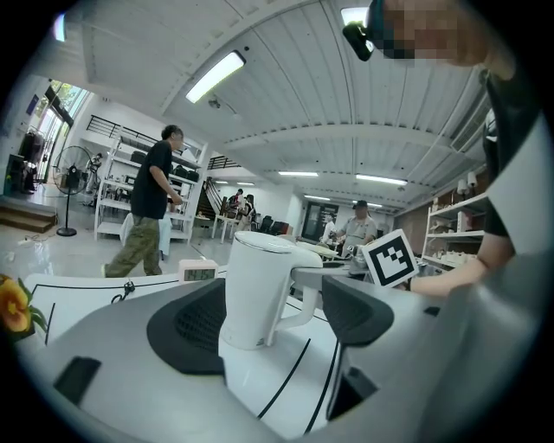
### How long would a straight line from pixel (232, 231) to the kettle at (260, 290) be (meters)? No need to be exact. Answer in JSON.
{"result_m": 4.4}

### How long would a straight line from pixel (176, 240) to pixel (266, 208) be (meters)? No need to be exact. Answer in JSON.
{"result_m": 3.2}

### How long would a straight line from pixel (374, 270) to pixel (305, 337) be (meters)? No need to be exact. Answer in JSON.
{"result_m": 0.3}

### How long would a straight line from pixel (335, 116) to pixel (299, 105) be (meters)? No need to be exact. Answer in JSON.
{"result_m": 0.6}

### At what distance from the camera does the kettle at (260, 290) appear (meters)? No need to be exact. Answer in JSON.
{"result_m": 0.2}

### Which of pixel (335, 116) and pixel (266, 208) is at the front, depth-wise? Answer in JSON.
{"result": "pixel (335, 116)"}

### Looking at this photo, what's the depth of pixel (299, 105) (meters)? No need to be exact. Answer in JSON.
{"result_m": 1.7}

